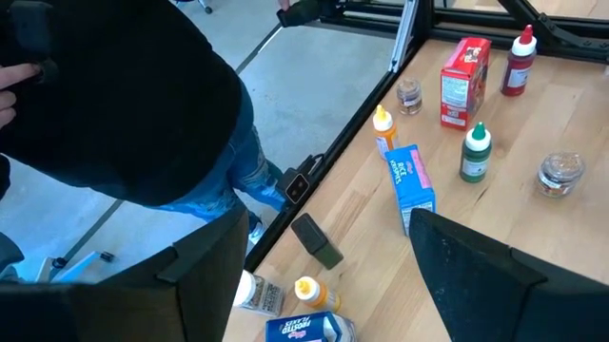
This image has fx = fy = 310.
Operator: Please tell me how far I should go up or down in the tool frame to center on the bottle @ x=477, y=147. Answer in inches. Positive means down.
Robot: 2
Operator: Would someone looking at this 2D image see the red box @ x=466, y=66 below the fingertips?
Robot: no
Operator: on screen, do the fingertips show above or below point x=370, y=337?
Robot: above
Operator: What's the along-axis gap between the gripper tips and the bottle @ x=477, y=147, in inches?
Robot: 11
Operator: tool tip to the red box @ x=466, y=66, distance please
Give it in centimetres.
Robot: 40
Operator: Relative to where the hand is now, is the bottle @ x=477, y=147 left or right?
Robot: right
